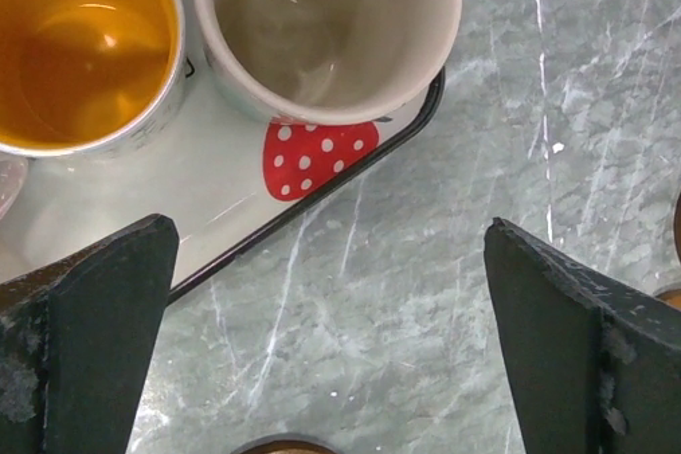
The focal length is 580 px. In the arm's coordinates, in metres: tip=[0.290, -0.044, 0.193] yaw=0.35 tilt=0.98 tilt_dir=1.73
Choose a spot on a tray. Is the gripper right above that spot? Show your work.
Tray: pixel (203, 177)
Going straight down, the gripper lands at: (249, 209)
Offset right in the image: about -0.024 m
Offset up in the image: about 0.017 m
Image right, in the arm's axes = (cos(yaw), sin(yaw)) = (cos(0.35), sin(0.35)) = (0.939, 0.343)
Image up, in the arm's axes = (-sin(yaw), cos(yaw)) = (-0.343, 0.939)
Move = offset right * image right + offset up * image up = -0.024 * (0.939, 0.343) + 0.017 * (-0.343, 0.939) = (-0.028, 0.008) m
Goal = tip + move = (0.290, -0.044) + (-0.028, 0.008) = (0.262, -0.036) m
Distance to move = sqrt((-0.028)^2 + 0.008^2) = 0.029 m
Lined up (within 0.02 m)? 0.029 >= 0.02, so no
